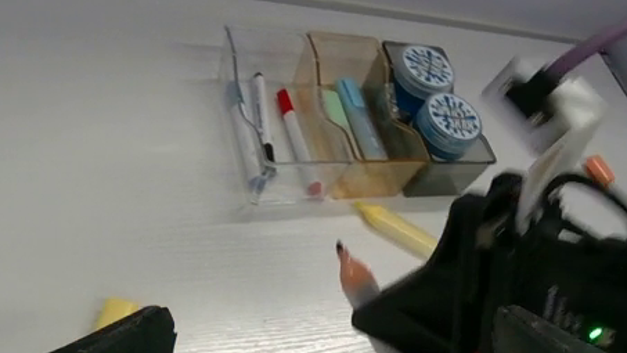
### How long is a straight line from the fingertips to the yellow marker located at (409, 236) in centimetres? Tell me briefly.
37.7 cm.

### State the lateral offset of the yellow eraser located at (116, 305) with respect to the gripper tips. Use centimetres. Tell me briefly.
Just about 15.9 cm to the left.

### Along the gripper's forward direction, how far do the fingertips have left to the yellow eraser located at (116, 305) in centimetres? Tell me briefly.
Around 13.1 cm forward.

